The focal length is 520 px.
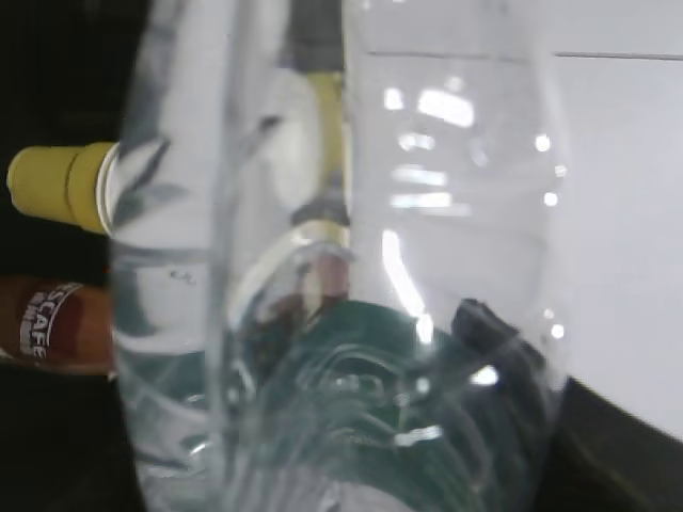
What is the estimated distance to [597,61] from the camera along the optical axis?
403 millimetres

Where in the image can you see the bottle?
(332, 268)

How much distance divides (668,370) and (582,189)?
155mm

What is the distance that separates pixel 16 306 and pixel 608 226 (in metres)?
0.413

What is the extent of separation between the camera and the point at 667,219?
40.0 cm

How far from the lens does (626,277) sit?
410 mm

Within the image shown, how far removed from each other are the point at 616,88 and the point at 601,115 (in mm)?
22

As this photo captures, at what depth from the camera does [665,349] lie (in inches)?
16.06

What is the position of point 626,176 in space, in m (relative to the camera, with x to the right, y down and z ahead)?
(0.217, -0.047, 0.405)

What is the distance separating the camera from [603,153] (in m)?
0.408

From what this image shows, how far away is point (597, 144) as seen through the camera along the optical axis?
408 mm

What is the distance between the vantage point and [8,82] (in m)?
0.352

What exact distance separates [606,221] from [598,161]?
47 mm

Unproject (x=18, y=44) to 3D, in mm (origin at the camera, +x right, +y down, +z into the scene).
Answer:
(-215, -128, 348)

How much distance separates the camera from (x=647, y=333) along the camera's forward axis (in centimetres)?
41.0
